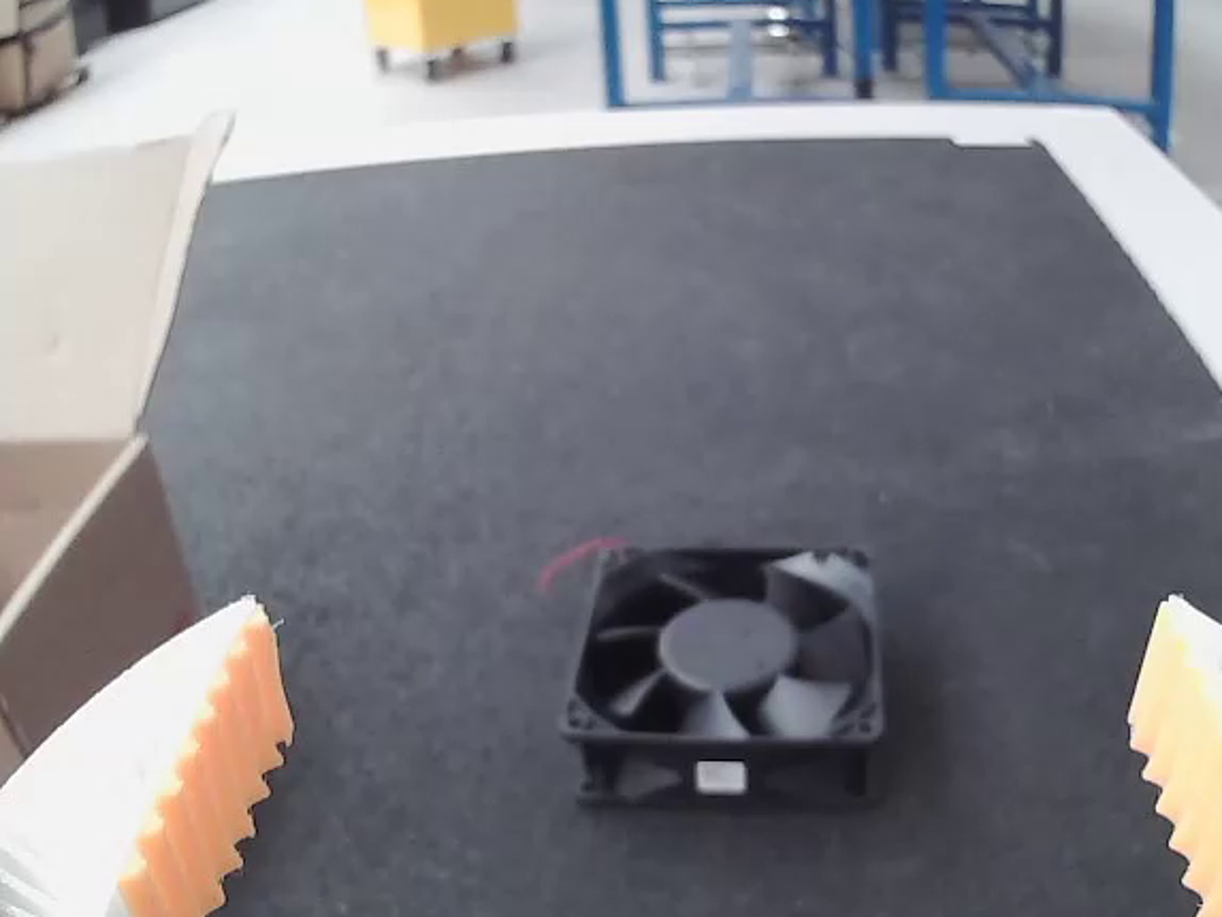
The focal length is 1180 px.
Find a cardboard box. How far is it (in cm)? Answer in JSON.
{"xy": [97, 224], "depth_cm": 40.0}
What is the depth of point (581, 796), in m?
0.346
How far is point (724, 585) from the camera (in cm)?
40.1
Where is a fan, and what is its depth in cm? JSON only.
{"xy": [728, 668], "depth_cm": 35.5}
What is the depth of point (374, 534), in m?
0.483
